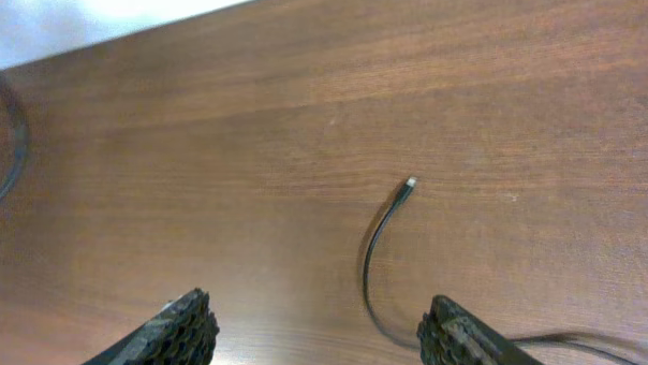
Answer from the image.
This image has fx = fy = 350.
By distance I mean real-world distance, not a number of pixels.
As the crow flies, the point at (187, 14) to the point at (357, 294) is 43.7 cm.
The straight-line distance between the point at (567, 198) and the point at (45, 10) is 67.4 cm.
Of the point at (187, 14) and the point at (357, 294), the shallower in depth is the point at (357, 294).
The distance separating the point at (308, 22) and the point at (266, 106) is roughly 11.2 cm.
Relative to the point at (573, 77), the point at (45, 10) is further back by 18.9 cm.
